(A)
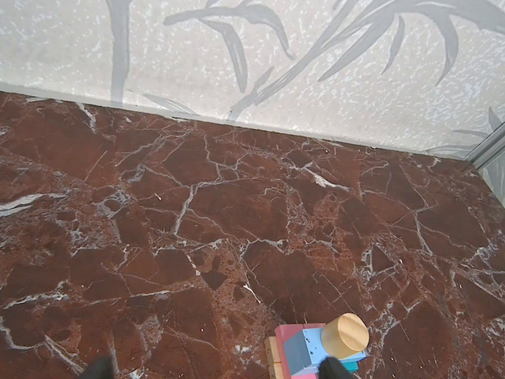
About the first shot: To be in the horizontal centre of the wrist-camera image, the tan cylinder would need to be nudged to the left.
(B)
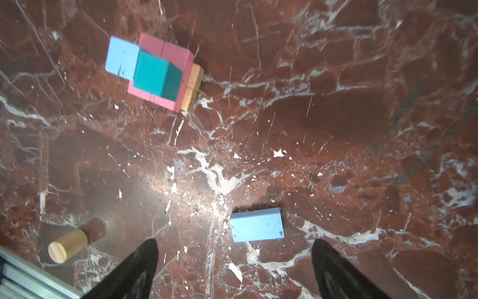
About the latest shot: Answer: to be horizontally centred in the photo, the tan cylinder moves right.
